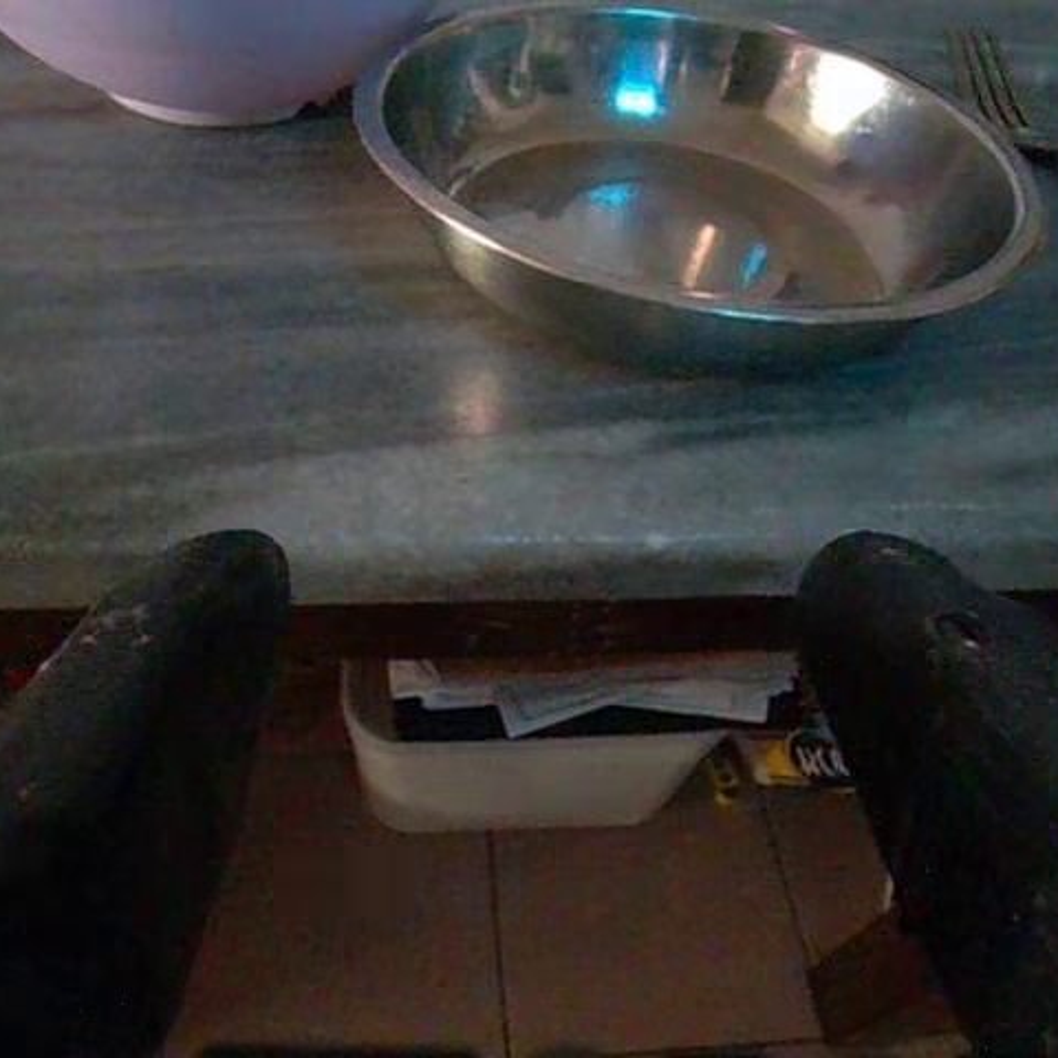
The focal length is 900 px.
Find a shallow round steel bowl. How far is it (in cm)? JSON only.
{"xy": [695, 179], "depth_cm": 23.4}
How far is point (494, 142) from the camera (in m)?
0.234
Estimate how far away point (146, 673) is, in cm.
6.8
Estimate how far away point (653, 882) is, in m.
0.822
